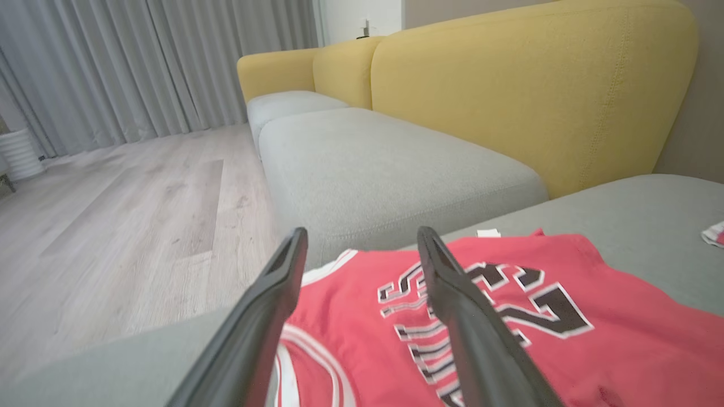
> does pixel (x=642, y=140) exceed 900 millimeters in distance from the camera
no
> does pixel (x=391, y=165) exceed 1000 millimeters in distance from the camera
no
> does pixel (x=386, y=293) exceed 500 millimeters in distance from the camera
no
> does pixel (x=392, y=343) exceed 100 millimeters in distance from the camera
yes
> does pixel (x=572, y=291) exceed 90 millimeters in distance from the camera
yes
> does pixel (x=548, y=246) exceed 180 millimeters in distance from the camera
yes
